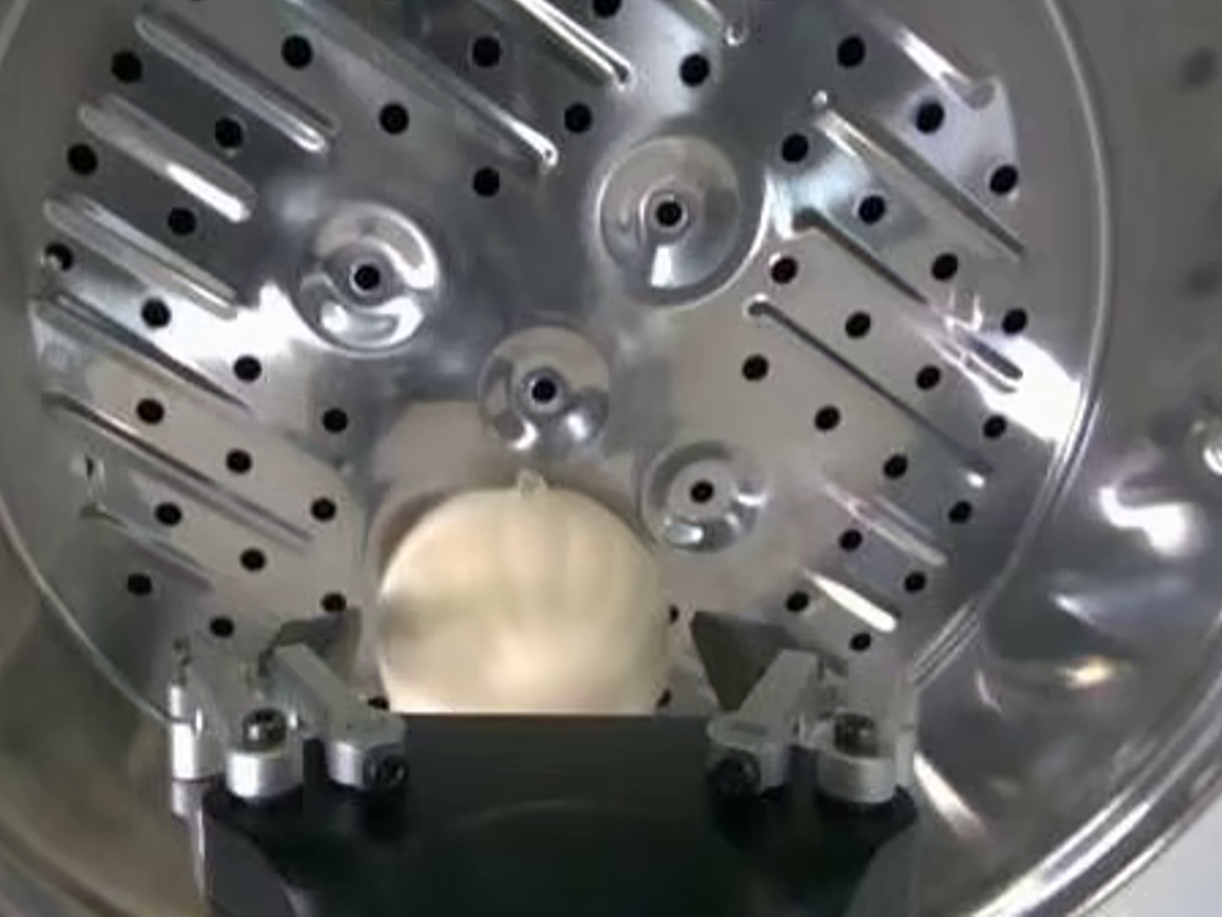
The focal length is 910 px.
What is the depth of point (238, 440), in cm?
22.7
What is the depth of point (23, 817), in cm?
19.3
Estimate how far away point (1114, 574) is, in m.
0.211
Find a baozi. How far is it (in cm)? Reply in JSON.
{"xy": [519, 596], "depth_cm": 23.3}
